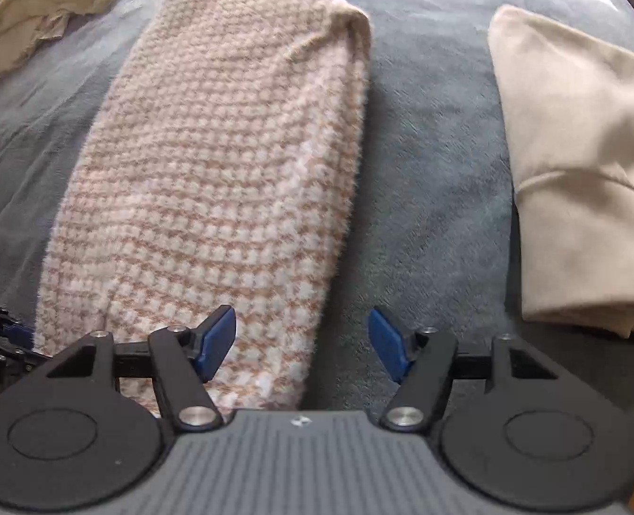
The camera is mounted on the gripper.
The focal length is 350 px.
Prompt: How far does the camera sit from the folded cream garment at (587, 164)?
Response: 7 inches

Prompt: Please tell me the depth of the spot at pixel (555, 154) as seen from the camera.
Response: 7 inches

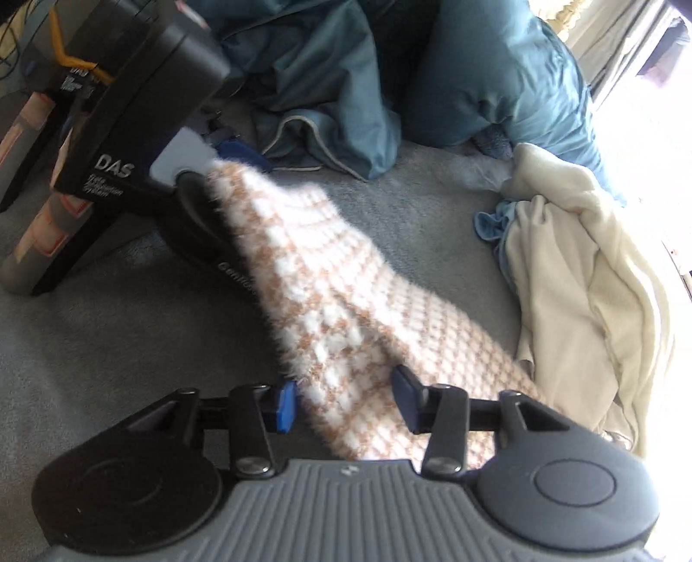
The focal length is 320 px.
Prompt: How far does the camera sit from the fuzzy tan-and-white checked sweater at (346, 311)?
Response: 6 inches

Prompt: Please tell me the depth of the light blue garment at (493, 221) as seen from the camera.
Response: 13 inches

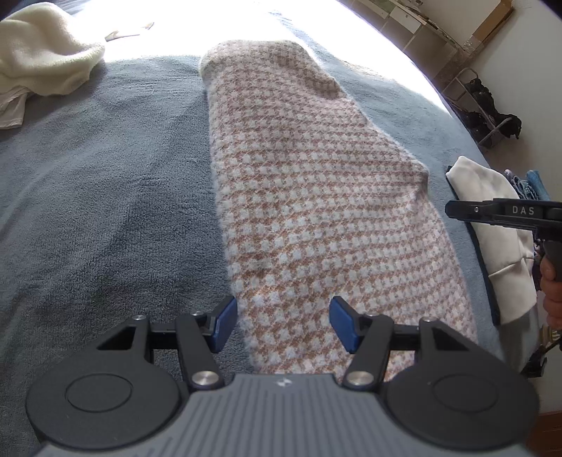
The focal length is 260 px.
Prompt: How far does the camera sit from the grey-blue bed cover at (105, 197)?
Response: 8 inches

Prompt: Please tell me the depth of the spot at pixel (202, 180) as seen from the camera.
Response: 9 inches

